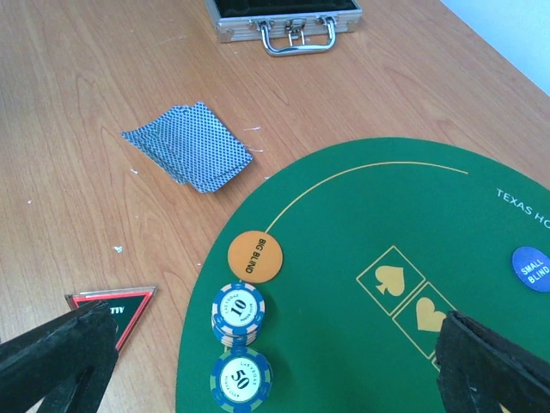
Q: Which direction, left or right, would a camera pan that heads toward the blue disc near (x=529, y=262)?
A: right
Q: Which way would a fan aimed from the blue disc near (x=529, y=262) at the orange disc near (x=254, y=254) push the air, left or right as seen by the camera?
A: left
